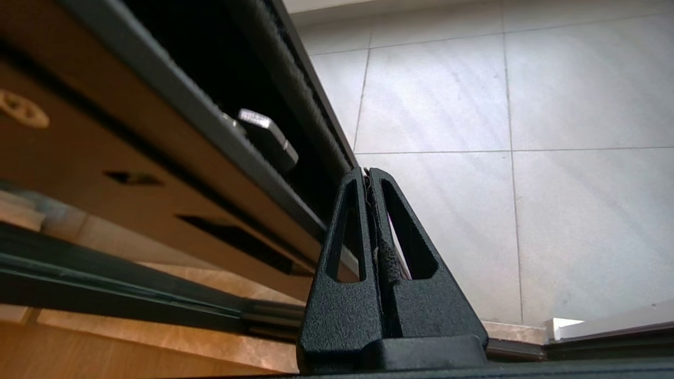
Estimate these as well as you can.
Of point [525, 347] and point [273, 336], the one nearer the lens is point [525, 347].
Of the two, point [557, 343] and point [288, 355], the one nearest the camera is point [557, 343].
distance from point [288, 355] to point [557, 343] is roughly 818 millimetres
